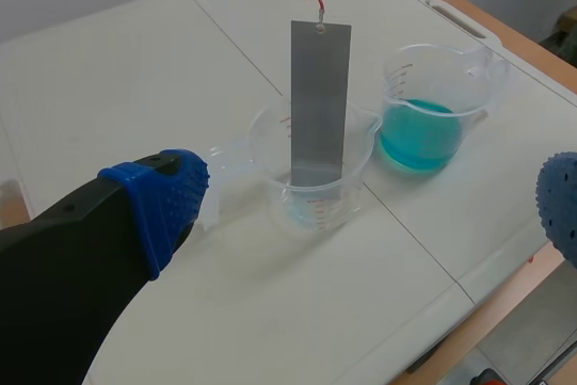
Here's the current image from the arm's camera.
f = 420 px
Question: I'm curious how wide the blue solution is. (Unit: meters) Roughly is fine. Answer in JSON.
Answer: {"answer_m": 0.07}

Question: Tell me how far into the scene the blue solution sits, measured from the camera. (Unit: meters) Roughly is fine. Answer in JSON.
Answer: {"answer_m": 0.37}

